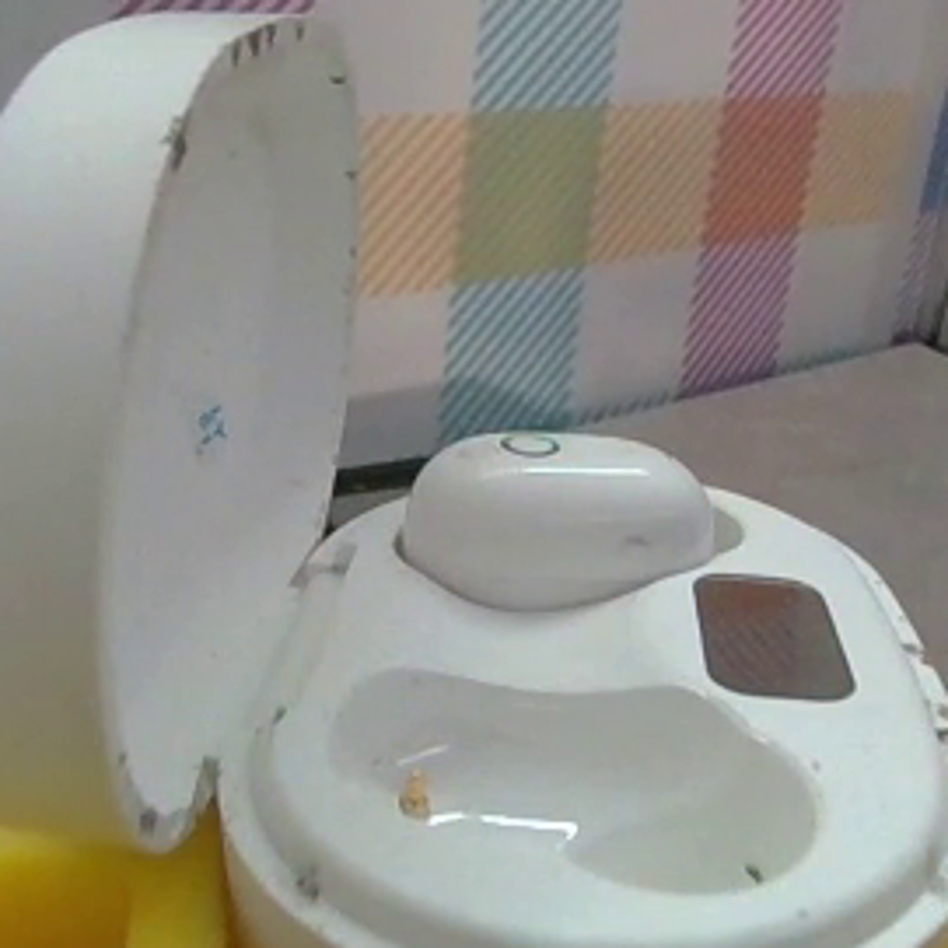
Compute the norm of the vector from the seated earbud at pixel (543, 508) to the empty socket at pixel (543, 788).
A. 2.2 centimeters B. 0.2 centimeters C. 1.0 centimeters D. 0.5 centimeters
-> A
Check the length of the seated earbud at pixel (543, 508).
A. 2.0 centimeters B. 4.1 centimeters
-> A
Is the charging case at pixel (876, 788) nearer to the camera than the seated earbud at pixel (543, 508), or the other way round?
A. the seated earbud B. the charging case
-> B
